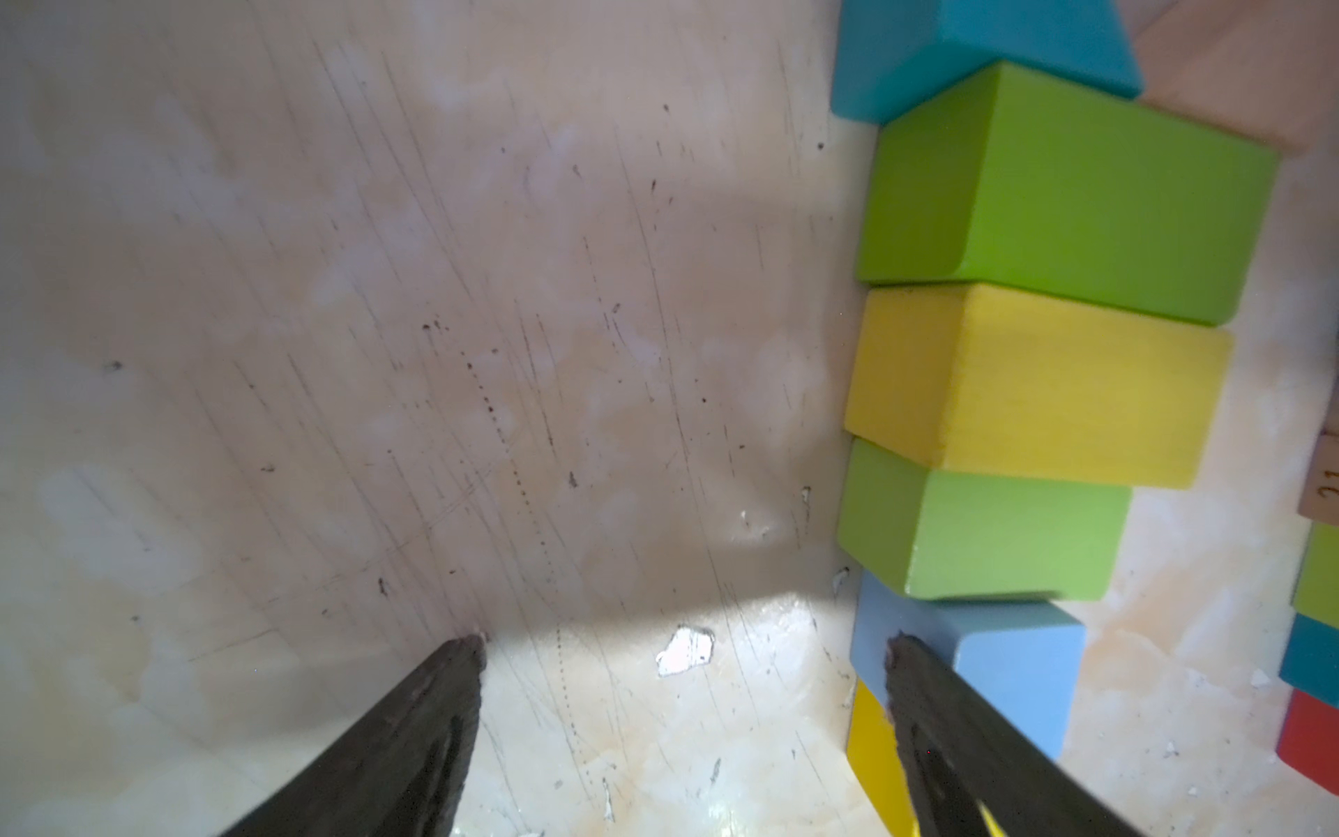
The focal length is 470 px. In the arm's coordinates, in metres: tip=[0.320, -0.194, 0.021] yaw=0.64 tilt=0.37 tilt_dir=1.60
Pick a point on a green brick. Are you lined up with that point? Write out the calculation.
Green brick: at (1043, 187)
Where the gripper would land: (664, 635)
Offset right in the picture ≈ 0.055 m
Offset up in the picture ≈ 0.084 m
Picture right, in the arm's axes = (cos(yaw), sin(yaw)) = (cos(0.64), sin(0.64)) = (0.802, 0.597)
Picture up, in the arm's axes = (-sin(yaw), cos(yaw)) = (-0.597, 0.802)
Move = offset right × picture right + offset up × picture up = 0.055 × (0.802, 0.597) + 0.084 × (-0.597, 0.802) = (-0.006, 0.100) m
Goal = tip + move = (0.320, -0.194) + (-0.006, 0.100) = (0.314, -0.094) m
Length of the move = √((-0.006)² + 0.100²) = 0.100 m
Lined up (within 0.02 m)? 0.100 ≥ 0.02, so no
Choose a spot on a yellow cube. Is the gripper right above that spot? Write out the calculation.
Yellow cube: at (1006, 381)
Where the gripper would land: (664, 635)
Offset right in the picture ≈ 0.053 m
Offset up in the picture ≈ 0.056 m
Picture right, in the arm's axes = (cos(yaw), sin(yaw)) = (cos(0.64), sin(0.64)) = (0.802, 0.597)
Picture up, in the arm's axes = (-sin(yaw), cos(yaw)) = (-0.597, 0.802)
Move = offset right × picture right + offset up × picture up = 0.053 × (0.802, 0.597) + 0.056 × (-0.597, 0.802) = (0.009, 0.077) m
Goal = tip + move = (0.320, -0.194) + (0.009, 0.077) = (0.329, -0.117) m
Length of the move = √(0.009² + 0.077²) = 0.078 m
Lined up (within 0.02 m)? 0.078 ≥ 0.02, so no
